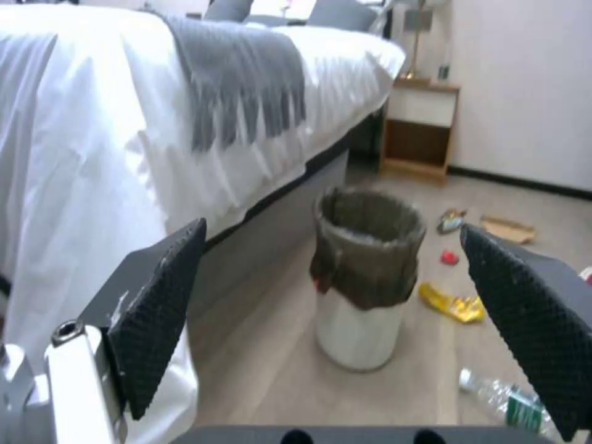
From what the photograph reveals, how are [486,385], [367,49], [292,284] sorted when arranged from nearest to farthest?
[486,385], [292,284], [367,49]

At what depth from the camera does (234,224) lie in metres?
0.746

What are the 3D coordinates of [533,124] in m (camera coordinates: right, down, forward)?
(1.383, -0.433, 1.724)

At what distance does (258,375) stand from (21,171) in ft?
1.567

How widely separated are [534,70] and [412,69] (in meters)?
0.645

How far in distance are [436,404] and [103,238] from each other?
2.088ft

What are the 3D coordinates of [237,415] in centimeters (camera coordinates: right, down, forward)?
(-10.7, 26.8, 56.1)

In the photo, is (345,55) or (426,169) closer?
(345,55)

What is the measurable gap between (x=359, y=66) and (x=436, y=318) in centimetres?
85.8

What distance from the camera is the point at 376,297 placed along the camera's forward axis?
0.587 meters

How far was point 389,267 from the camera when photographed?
0.566m

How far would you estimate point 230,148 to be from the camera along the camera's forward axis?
590 millimetres

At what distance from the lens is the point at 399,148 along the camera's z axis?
1955 mm

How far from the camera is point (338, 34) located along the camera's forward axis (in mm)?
1293

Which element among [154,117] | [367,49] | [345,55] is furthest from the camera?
[367,49]

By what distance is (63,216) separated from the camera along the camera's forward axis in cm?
37.2

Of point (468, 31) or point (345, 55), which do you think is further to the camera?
point (468, 31)

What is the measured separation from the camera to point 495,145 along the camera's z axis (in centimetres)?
183.4

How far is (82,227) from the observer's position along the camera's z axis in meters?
0.366

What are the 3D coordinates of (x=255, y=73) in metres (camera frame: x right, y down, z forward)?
(-0.083, -0.244, 0.646)

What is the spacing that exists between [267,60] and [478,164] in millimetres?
1728

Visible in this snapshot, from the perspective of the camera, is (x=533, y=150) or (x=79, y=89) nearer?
(x=79, y=89)

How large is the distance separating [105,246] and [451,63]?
2.010 metres
